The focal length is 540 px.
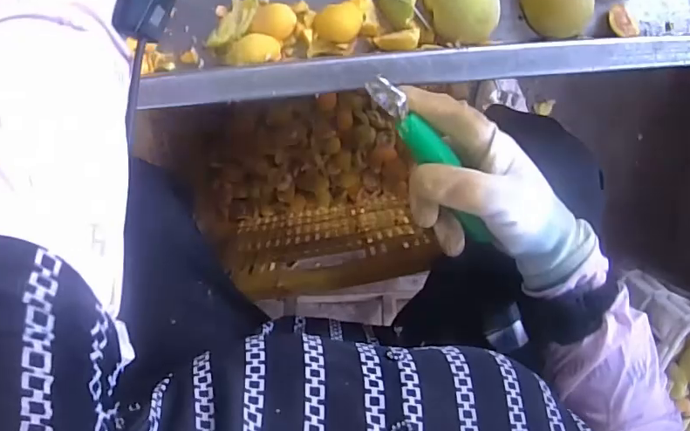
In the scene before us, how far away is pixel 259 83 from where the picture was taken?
1.115 feet

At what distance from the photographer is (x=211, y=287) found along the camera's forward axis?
467 mm

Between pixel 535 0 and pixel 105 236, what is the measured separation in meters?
0.34

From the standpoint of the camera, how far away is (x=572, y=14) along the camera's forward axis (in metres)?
0.37

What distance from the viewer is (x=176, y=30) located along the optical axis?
375 millimetres

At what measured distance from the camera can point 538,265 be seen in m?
0.35

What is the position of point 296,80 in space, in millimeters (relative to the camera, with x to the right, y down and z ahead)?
(-30, -88, 344)

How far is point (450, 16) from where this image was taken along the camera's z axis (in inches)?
14.26

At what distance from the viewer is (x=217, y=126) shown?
0.76 metres

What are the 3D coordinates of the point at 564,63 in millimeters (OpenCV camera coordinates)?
(163, -96, 348)

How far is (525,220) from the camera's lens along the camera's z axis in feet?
1.05

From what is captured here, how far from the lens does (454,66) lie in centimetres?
34.5

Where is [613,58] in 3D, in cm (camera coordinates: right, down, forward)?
(20.8, -9.9, 34.9)
